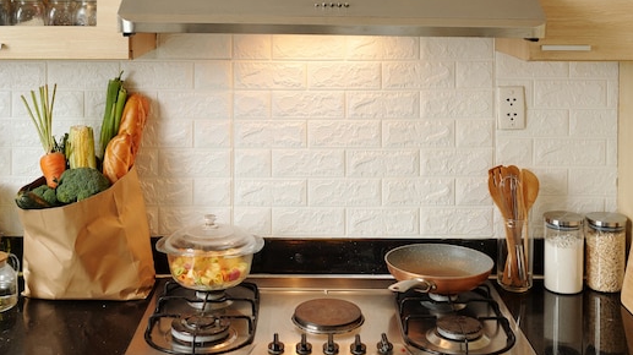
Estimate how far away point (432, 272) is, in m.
2.230
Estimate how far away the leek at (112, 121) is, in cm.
220.8
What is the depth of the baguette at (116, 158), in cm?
215.2
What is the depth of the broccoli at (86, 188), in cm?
205.1
